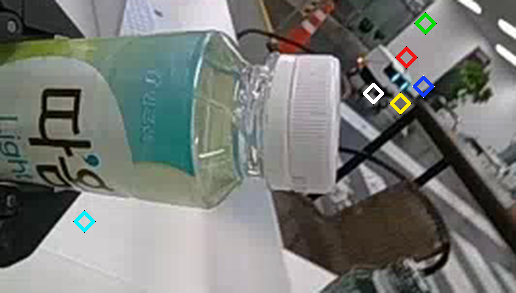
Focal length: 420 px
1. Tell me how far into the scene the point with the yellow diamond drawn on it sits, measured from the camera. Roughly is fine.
19 feet
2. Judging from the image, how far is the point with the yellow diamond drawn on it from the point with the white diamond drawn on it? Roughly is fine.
2 feet
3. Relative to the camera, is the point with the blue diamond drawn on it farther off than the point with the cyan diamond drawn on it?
Yes
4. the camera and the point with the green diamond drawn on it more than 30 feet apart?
No
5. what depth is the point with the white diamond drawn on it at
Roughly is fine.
18 feet
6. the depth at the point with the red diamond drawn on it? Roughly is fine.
19 feet
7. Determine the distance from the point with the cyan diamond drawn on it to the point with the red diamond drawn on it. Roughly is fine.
20 feet
